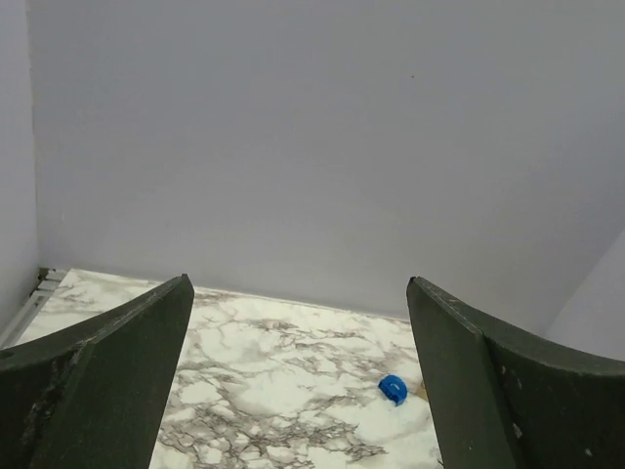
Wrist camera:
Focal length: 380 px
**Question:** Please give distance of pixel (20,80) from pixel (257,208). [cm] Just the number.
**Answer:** 39.4

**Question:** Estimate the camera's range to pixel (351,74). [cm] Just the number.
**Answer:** 62.6

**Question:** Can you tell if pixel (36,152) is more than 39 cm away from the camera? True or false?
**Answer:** True.

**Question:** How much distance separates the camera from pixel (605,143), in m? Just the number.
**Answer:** 0.760

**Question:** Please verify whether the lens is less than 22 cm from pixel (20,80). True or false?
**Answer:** False.

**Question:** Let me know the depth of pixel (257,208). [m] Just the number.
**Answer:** 0.719

